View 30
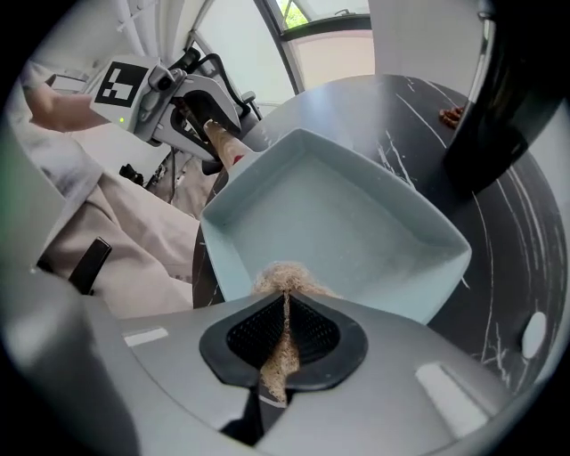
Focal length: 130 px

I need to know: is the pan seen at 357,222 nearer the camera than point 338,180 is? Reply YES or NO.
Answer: YES
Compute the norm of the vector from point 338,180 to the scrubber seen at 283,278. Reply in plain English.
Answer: From point 338,180 to the scrubber seen at 283,278 it is 4.5 inches.
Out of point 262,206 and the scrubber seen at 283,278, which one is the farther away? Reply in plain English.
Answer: Between the scrubber seen at 283,278 and point 262,206, the one that lies farther from the camera is point 262,206.
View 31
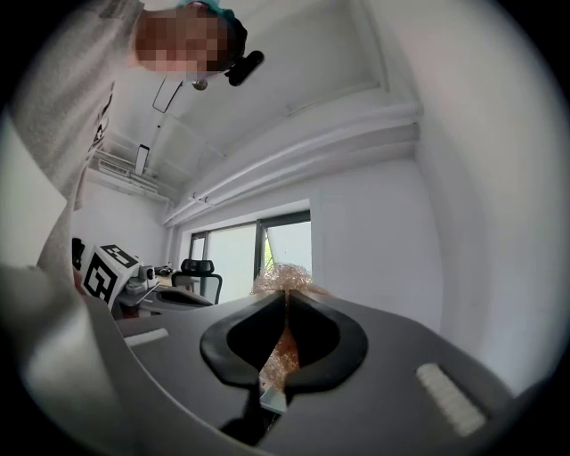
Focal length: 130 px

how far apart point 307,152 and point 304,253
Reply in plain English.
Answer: Point 307,152 and point 304,253 sit about 43.6 inches from each other.
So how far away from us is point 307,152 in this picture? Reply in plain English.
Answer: Seen from the camera, point 307,152 lies at a depth of 41.7 inches.
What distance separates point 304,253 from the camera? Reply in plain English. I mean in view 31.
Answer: The distance between the lens and point 304,253 is 63.6 inches.
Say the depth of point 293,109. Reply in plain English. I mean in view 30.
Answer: The distance from the camera to point 293,109 comes out to 9.0 inches.
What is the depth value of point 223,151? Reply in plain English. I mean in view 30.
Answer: The camera is separated from point 223,151 by 6.0 inches.
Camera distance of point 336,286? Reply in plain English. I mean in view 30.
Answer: From the lens, point 336,286 is about 4.1 inches away.
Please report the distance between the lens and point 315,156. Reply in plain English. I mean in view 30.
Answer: The camera is separated from point 315,156 by 6.0 inches.
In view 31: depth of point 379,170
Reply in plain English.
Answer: Point 379,170 appears at a camera distance of 40.1 inches.
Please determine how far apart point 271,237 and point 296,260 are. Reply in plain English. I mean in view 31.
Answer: The distance of point 271,237 from point 296,260 is about 20.4 inches.
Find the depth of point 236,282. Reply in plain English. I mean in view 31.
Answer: Measured from the camera, point 236,282 is 81.7 inches away.
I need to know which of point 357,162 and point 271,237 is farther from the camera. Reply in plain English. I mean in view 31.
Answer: Of the pair point 357,162 and point 271,237, the one farther out is point 271,237.
